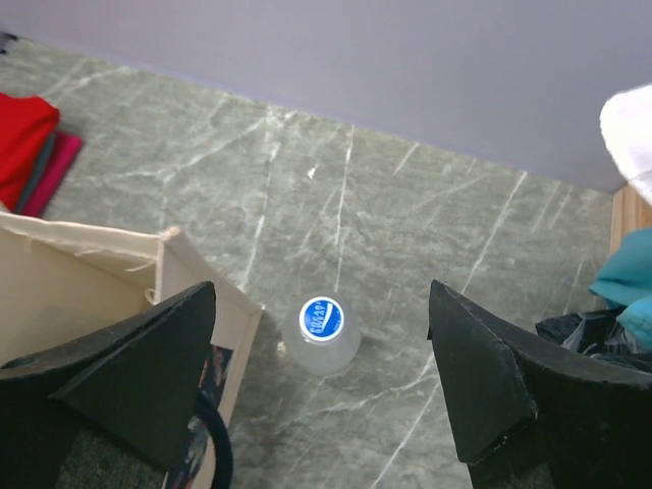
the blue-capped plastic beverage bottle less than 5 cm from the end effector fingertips no
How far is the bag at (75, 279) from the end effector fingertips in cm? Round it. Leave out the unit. 29
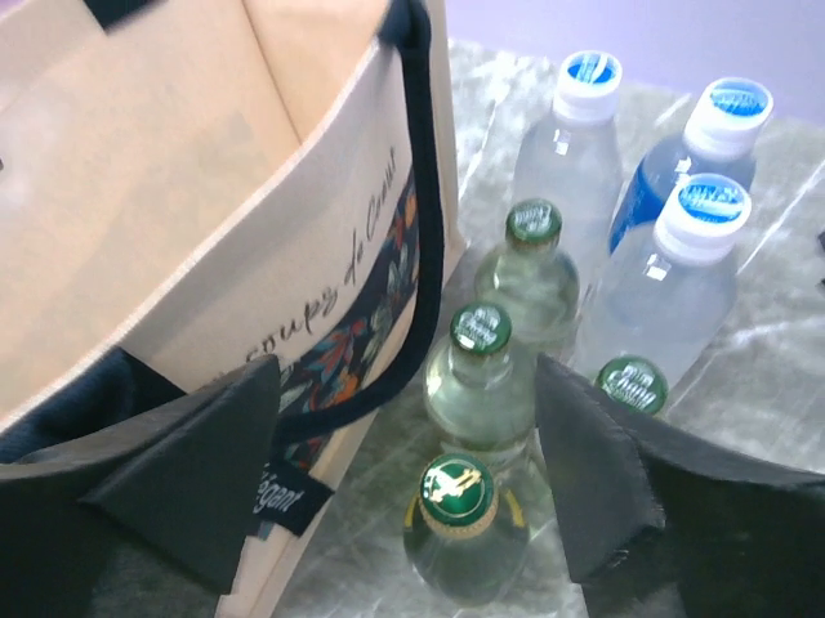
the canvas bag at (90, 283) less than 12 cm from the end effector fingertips no
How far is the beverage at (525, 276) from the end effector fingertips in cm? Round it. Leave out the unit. 14
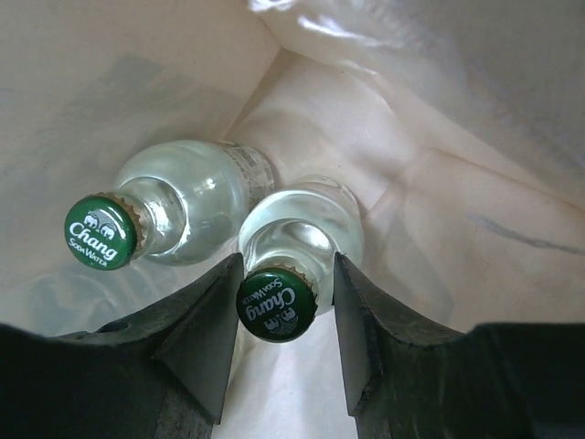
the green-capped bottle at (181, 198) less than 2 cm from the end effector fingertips no
